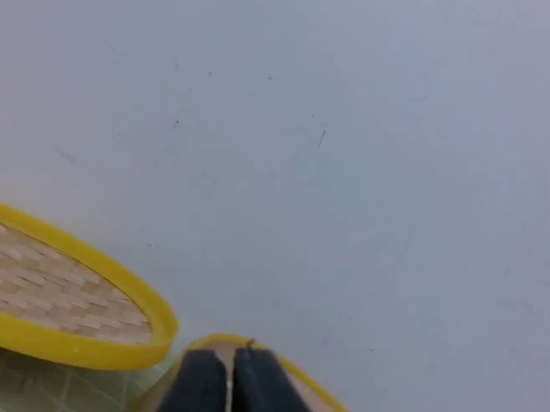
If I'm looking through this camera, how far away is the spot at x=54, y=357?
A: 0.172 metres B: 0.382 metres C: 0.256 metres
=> B
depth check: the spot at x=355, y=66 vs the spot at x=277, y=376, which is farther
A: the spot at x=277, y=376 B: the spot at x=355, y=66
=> B
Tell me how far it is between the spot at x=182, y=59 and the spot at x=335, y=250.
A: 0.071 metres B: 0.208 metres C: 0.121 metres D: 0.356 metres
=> B
